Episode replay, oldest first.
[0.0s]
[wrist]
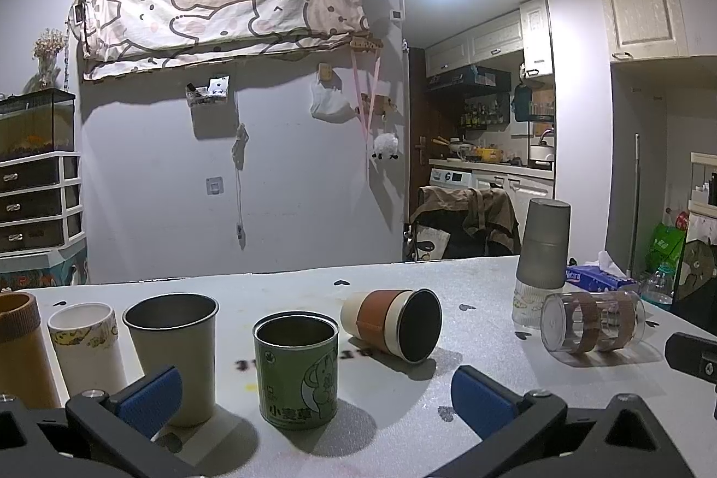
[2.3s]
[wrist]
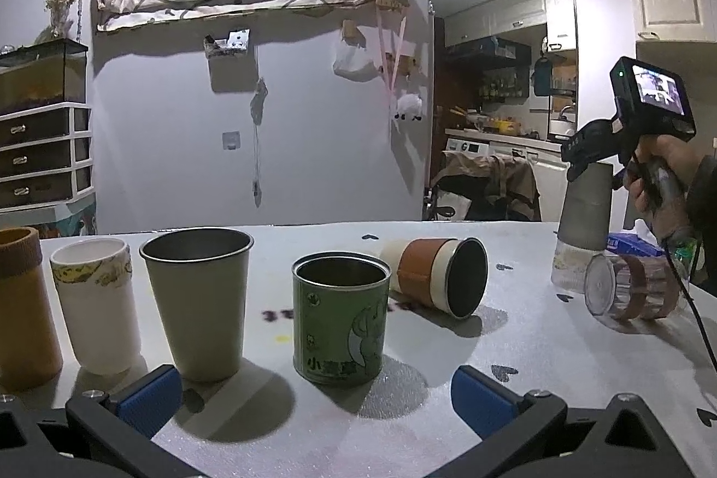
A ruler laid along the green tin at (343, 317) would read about 10.8 centimeters.
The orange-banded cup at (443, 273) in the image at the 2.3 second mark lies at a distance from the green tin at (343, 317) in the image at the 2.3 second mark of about 13.7 centimeters.
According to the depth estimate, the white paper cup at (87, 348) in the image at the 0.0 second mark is 29.5 centimeters from the camera.
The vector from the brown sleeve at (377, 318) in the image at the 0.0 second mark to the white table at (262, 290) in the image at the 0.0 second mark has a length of 28.8 centimeters.
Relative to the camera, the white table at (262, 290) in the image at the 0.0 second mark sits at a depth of 67.4 centimeters.
